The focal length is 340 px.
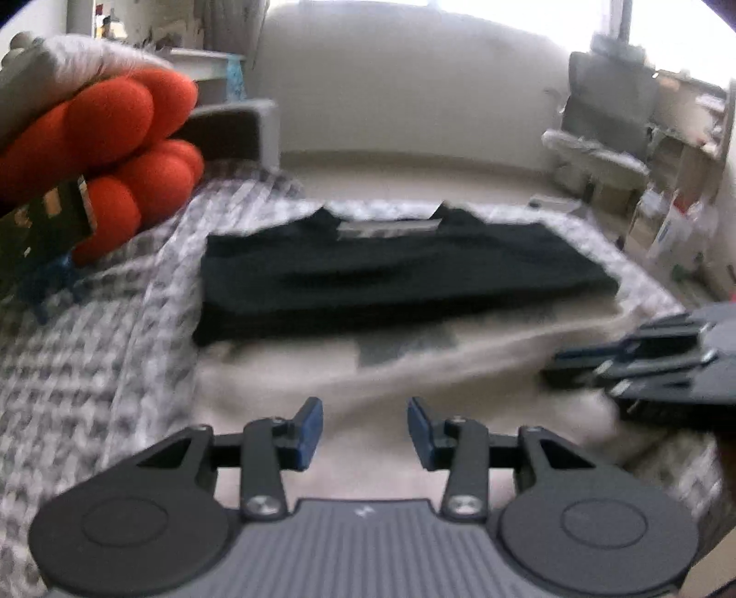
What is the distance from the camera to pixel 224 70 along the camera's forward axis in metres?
1.21

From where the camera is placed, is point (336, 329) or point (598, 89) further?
point (598, 89)

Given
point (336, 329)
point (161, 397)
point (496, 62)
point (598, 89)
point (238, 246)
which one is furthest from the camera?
point (496, 62)

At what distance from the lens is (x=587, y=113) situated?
46.16 inches

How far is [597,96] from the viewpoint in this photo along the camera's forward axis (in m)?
1.11

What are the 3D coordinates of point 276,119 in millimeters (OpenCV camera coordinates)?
(-187, -436, 625)

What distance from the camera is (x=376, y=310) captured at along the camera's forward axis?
0.797 ft

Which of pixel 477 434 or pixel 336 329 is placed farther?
pixel 336 329

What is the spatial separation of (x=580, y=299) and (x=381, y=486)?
0.26m

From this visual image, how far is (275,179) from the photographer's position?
0.60 m

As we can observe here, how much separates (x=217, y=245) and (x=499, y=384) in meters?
0.26

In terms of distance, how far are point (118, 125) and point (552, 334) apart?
1.684 ft

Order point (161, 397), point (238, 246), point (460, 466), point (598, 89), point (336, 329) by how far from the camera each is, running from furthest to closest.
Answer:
point (598, 89) → point (238, 246) → point (336, 329) → point (161, 397) → point (460, 466)

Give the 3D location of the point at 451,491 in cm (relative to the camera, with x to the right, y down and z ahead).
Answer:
(1.8, 3.4, 6.3)

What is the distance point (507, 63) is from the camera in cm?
157.4

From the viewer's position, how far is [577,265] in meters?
0.30

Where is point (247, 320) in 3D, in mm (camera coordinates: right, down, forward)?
(-76, -2, 217)

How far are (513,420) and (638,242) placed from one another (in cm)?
206.3

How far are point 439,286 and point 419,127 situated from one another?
2.04 m

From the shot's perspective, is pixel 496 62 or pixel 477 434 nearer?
pixel 477 434

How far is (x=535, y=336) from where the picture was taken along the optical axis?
24.2cm

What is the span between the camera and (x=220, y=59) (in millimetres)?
1105

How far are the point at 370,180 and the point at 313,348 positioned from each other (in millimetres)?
1729
